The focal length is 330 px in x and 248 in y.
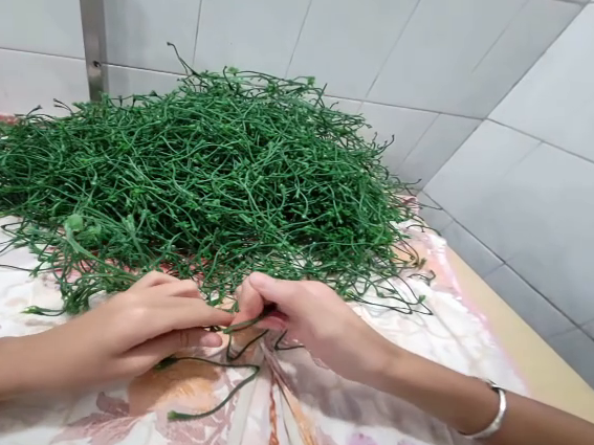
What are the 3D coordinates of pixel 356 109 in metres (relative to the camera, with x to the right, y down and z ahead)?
(0.092, -0.256, 0.654)

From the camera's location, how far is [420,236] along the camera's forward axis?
45.0cm

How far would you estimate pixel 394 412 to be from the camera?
0.733 ft

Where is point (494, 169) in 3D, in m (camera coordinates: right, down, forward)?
(0.326, -0.113, 0.691)

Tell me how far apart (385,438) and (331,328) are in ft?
0.391

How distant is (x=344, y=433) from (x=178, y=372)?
114 mm

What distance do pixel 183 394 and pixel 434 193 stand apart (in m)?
0.744

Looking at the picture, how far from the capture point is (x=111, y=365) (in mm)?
137

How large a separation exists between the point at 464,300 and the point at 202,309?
0.287 m

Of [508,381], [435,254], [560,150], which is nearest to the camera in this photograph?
[508,381]

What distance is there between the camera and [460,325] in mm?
325

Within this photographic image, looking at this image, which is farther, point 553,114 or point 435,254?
point 553,114

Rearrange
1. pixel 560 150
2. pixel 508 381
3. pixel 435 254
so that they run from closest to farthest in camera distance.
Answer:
1. pixel 508 381
2. pixel 435 254
3. pixel 560 150

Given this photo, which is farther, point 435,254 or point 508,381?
point 435,254

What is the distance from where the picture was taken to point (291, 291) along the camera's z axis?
17.4 cm

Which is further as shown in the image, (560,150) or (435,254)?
(560,150)

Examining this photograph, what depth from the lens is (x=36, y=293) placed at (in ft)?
0.711

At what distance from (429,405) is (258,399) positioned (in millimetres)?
97

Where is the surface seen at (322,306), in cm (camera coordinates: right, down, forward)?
(1.2, 5.8, 17.3)

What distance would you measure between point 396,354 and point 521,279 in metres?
0.503

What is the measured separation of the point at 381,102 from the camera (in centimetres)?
66.4

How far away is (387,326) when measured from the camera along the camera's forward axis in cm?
29.6

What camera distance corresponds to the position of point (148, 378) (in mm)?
185
